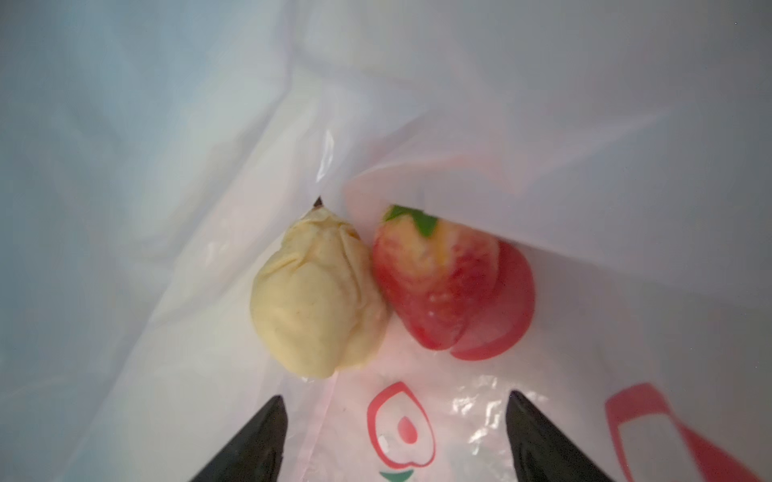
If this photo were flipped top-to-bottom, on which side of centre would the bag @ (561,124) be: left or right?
right
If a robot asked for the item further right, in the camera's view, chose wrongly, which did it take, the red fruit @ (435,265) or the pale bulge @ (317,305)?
the pale bulge
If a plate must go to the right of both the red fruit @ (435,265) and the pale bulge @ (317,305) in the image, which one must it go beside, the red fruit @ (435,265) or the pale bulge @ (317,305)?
the red fruit
